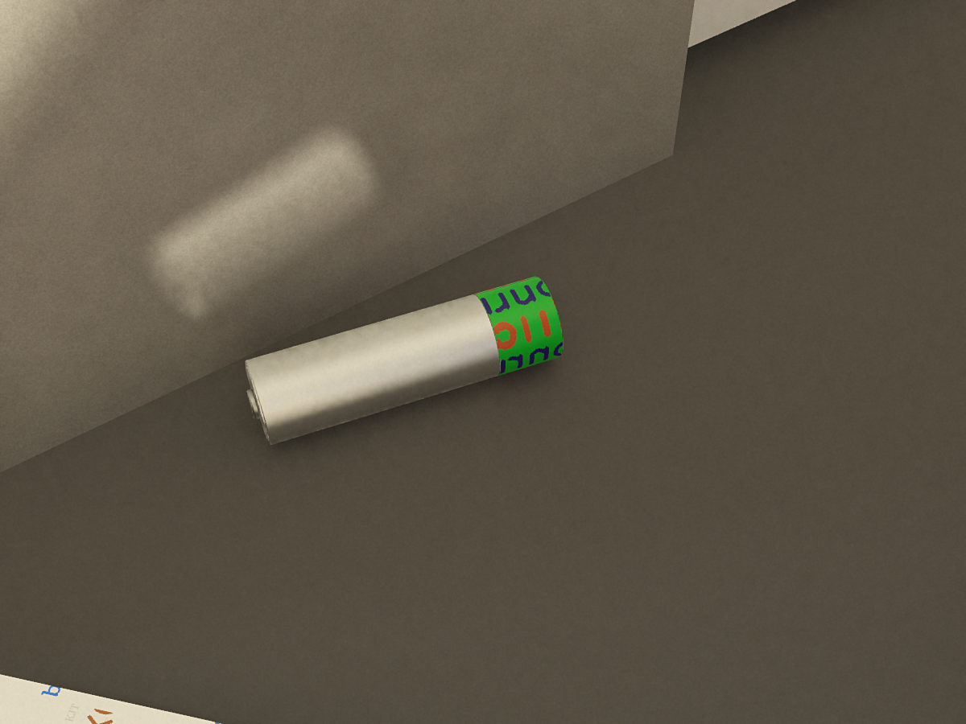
Question: How far away from the viewer does the battery @ <403, 359> sit (millimetres)? No need to be exact. Use a full sentence.
Answer: The estimated depth of the battery @ <403, 359> from the camera is 271 mm.

Question: Which one is less deep in the scene, the point at <930, 30> or the point at <71, 143>? Use a full sentence.
Answer: Between the point at <930, 30> and the point at <71, 143>, the one that comes first in depth is the point at <71, 143>.

Question: In the actual world, the point at <71, 143> is how far from the battery @ <403, 359> (millimetres)? No need to be exact. Use a full sentence.
Answer: Measured in 3D, the distance from the point at <71, 143> to the battery @ <403, 359> is 79 mm.

